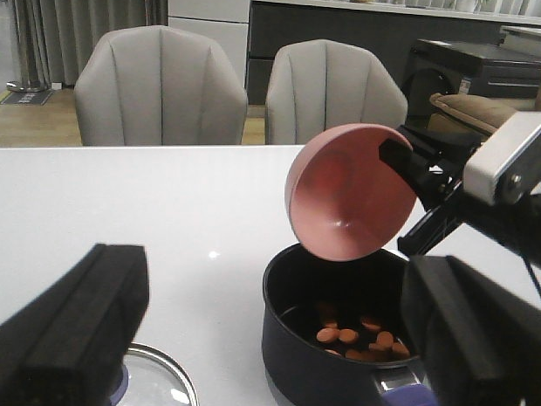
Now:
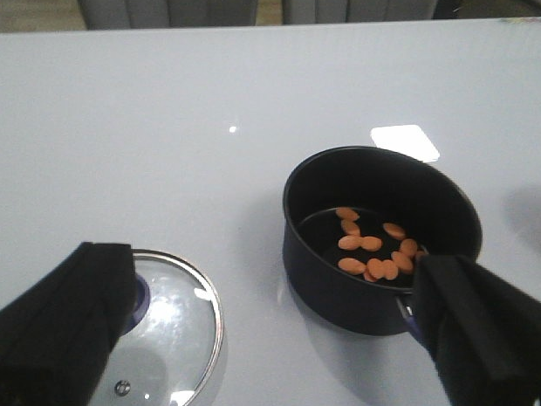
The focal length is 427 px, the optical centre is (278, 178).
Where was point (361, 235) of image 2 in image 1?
[339, 327]
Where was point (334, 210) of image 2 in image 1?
[313, 304]
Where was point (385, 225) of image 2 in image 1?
[362, 318]
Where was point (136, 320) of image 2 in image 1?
out of view
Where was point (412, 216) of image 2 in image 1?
[386, 307]
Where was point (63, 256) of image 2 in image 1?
hidden
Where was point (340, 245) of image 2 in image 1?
[319, 338]
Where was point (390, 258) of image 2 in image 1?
[367, 349]
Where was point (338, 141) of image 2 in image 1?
hidden
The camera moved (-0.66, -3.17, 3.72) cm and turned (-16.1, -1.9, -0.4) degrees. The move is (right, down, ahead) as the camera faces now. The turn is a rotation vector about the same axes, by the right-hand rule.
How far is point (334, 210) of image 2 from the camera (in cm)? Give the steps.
In image 1: (313, 304)
Lens distortion: small
Without the rotation = (313, 304) rotated by (16.1, 1.9, 0.4) degrees = (325, 181)
Parallax in y = 181 − 210 = -29 px
Pixels from centre = 181 − 178 = 3 px
Depth = (focal length × move down − pixels from centre × move ahead) ÷ parallax = (427 × (-3.17) − 3 × 3.72) ÷ (-29) = (-1353.59 − 11.16) ÷ (-29) = -1364.75 ÷ (-29) = 47.1 cm
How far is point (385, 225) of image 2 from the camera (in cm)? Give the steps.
In image 1: (362, 318)
Lens distortion: small
Without the rotation = (362, 318) rotated by (16.1, 1.9, 0.4) degrees = (372, 194)
Parallax in y = 194 − 225 = -31 px
Pixels from centre = 194 − 178 = 16 px
Depth = (focal length × move down − pixels from centre × move ahead) ÷ parallax = (427 × (-3.17) − 16 × 3.72) ÷ (-31) = (-1353.59 − 59.52) ÷ (-31) = -1413.11 ÷ (-31) = 45.6 cm
